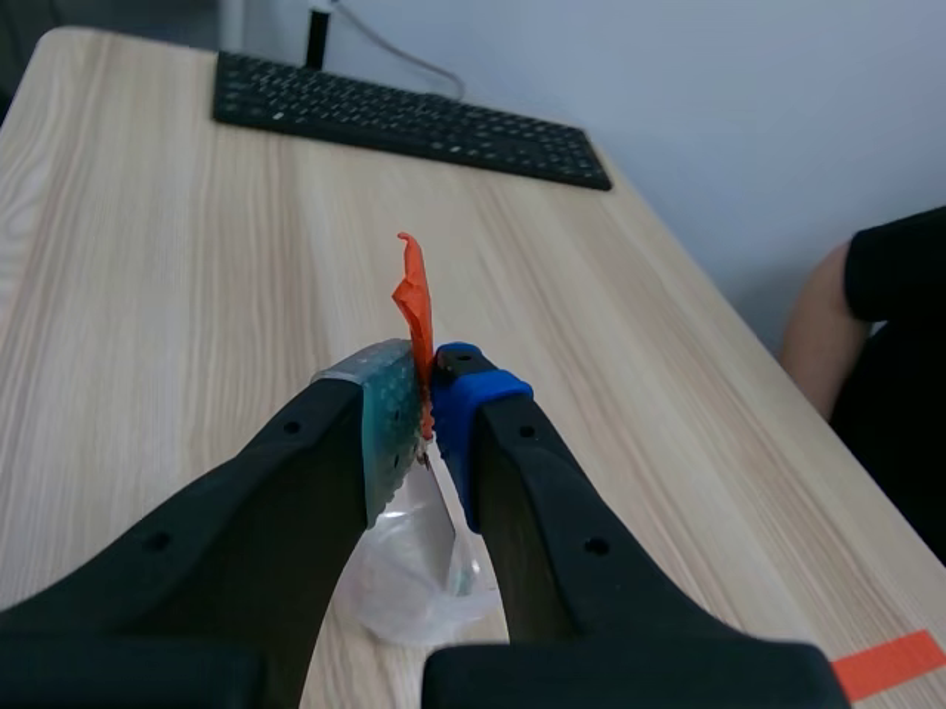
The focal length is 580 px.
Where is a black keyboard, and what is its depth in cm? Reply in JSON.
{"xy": [263, 95], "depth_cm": 52.2}
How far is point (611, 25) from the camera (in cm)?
69.6
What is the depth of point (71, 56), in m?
0.489
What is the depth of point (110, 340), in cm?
31.3
